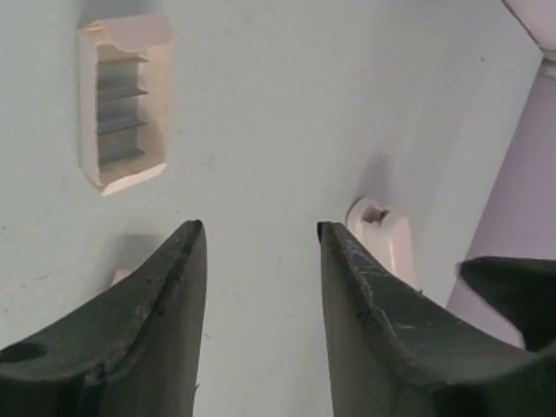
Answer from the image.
<question>For my depth test, please say which of pixel (171, 164) and pixel (162, 2) is the farther object.</question>
<answer>Pixel (171, 164).</answer>
<question>Report the depth value at pixel (158, 189).</question>
<answer>Around 26.7 centimeters.</answer>
<question>I'd like to know the distance between pixel (158, 189) and pixel (171, 164).</question>
<answer>Around 1.2 centimeters.</answer>
<question>Give me the range from the camera to pixel (189, 321).</question>
<answer>Around 11.0 centimeters.</answer>
<question>Depth estimate for pixel (490, 220), please.</question>
<answer>Around 81.8 centimeters.</answer>
